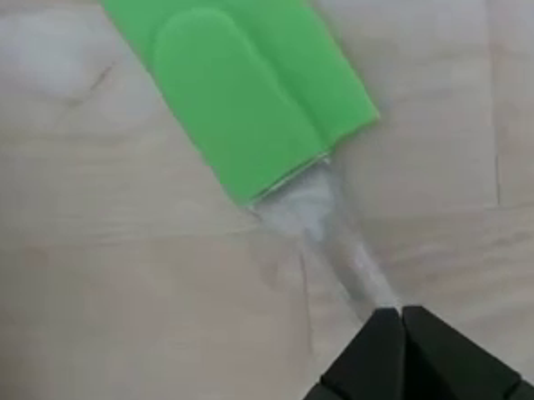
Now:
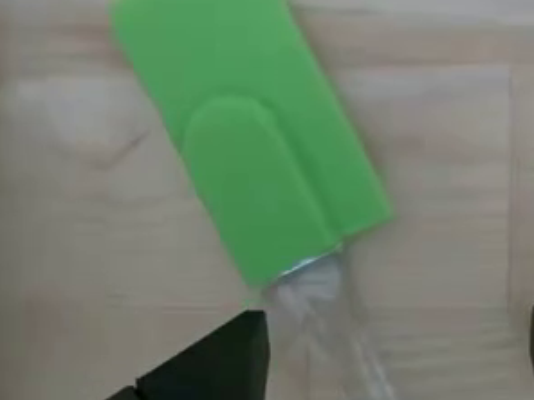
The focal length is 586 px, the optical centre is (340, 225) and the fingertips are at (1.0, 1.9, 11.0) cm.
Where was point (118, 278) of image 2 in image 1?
[108, 214]
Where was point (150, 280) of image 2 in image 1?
[141, 212]
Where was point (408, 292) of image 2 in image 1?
[400, 197]
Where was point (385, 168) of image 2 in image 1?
[365, 70]
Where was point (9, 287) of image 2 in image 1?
[2, 239]
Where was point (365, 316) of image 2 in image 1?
[360, 225]
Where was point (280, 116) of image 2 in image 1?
[251, 24]
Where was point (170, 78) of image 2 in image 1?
out of view
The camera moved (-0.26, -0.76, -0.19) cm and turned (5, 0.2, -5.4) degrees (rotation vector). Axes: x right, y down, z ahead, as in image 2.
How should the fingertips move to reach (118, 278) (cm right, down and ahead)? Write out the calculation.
Same point in image 1: (108, 214)
Lens distortion: small
Corrected for the turn = (108, 214) rotated by (-5, -0.2, 5.4) degrees = (105, 243)
Disparity in y = 243 - 278 = -35 px
Pixels from centre = 243 - 225 = 18 px
Depth = (focal length * move down - pixels from centre * move ahead) / disparity = (586 * (-0.76) - 18 * (-0.19)) / (-35) = (-445.36 - (-3.42)) / (-35) = -441.94 / (-35) = 12.6 cm
Right of the camera = (x - centre x) * depth / focal length = (118 - 340) * 12.6 / 586 = -4.8 cm
Down from the camera = (y - centre y) * depth / focal length = (278 - 225) * 12.6 / 586 = 1.1 cm
Offset = (right, down, depth) - fingertips = (-4.8, 1.1, 12.6) - (1.0, 1.9, 11.0) = (-5.8, -0.8, 1.6) cm
If I closed now, would that point be between the fingertips? no
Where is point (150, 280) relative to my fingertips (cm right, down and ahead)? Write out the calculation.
Same point in image 1: (141, 212)
Lens distortion: small
Corrected for the turn = (141, 212) rotated by (-5, -0.2, 5.4) degrees = (138, 244)
Disparity in y = 244 - 280 = -36 px
Pixels from centre = 244 - 225 = 19 px
Depth = (focal length * move down - pixels from centre * move ahead) / disparity = (586 * (-0.76) - 19 * (-0.19)) / (-36) = (-445.36 - (-3.61)) / (-36) = -441.75 / (-36) = 12.3 cm
Right of the camera = (x - centre x) * depth / focal length = (150 - 340) * 12.3 / 586 = -4.0 cm
Down from the camera = (y - centre y) * depth / focal length = (280 - 225) * 12.3 / 586 = 1.2 cm
Offset = (right, down, depth) - fingertips = (-4.0, 1.2, 12.3) - (1.0, 1.9, 11.0) = (-5.0, -0.7, 1.3) cm
If I closed now, would that point be between the fingertips? maybe
